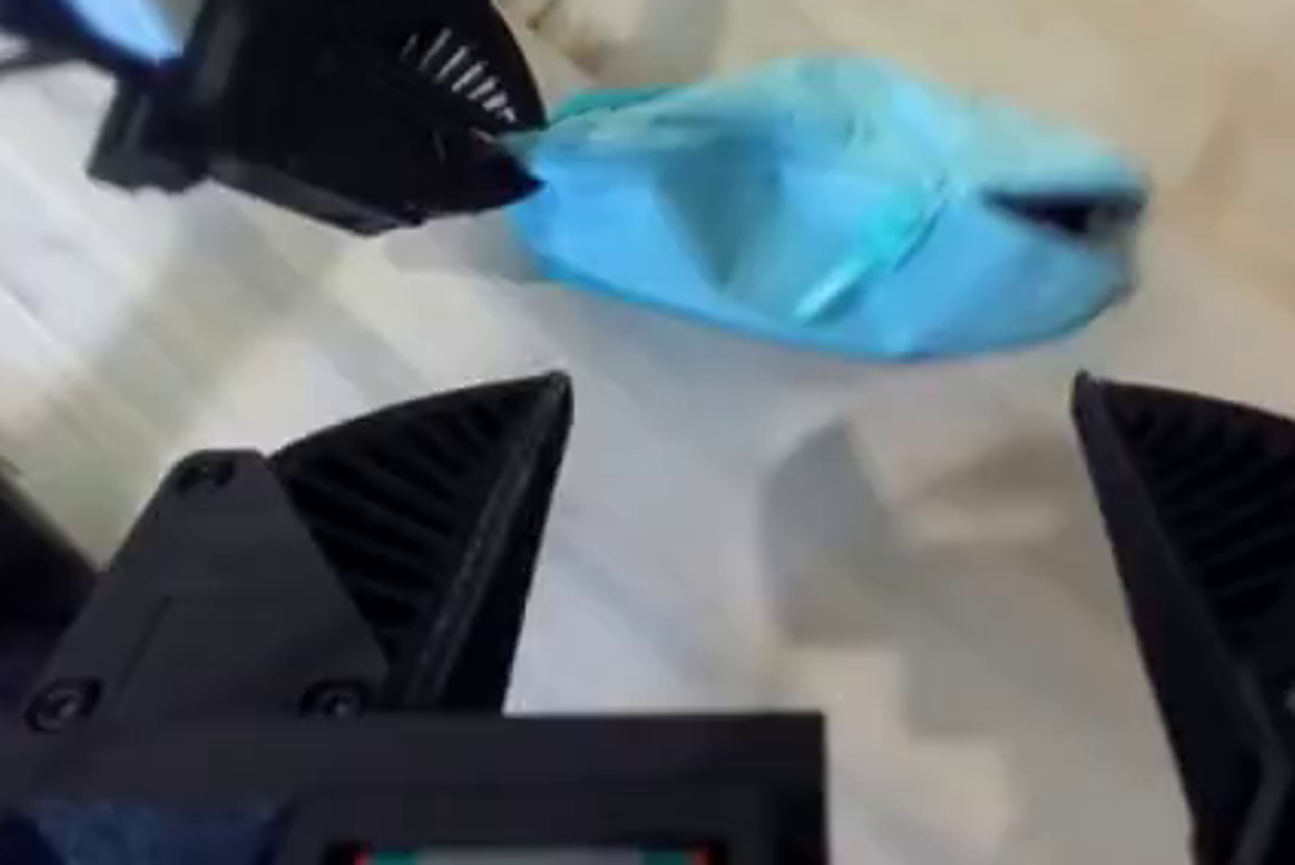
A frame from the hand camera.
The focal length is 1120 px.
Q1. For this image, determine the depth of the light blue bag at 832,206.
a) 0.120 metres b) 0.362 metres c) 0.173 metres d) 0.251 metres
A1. b

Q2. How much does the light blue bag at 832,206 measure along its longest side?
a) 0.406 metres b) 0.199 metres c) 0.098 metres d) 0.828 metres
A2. b

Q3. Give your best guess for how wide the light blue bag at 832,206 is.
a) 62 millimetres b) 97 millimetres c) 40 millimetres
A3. b

